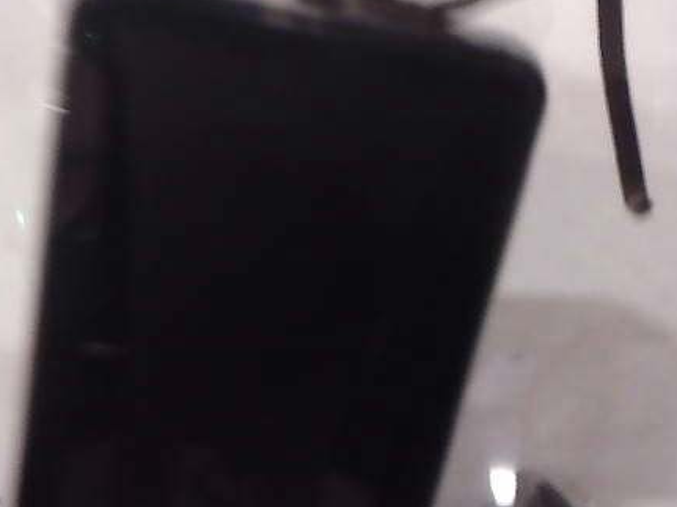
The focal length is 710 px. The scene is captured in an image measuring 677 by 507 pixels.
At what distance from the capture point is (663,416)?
0.350 feet

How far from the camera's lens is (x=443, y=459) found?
0.375 feet

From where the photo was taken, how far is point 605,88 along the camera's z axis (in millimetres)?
92

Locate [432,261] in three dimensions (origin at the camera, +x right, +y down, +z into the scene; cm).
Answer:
(1.3, 0.1, 10.3)

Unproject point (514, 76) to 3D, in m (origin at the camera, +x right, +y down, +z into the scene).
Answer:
(0.023, -0.023, 0.093)

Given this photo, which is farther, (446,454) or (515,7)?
(446,454)

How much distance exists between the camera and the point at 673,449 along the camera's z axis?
0.108 m

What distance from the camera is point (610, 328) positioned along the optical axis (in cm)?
10.3

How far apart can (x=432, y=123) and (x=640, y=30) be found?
2.8 centimetres

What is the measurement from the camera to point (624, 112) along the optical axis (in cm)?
9.2

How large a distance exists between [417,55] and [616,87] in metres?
0.026

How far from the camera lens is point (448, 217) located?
0.101 m

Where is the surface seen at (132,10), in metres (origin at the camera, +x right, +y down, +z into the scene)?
(-0.028, -0.033, 0.095)

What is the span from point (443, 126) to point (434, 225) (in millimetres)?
14

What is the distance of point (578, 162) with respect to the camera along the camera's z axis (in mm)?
96

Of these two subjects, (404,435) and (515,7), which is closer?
(515,7)

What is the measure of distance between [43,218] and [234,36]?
0.042m

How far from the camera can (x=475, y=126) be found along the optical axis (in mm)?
96

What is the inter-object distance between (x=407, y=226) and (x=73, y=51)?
0.053 metres

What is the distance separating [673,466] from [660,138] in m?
0.049

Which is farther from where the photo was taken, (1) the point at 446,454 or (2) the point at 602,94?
(1) the point at 446,454
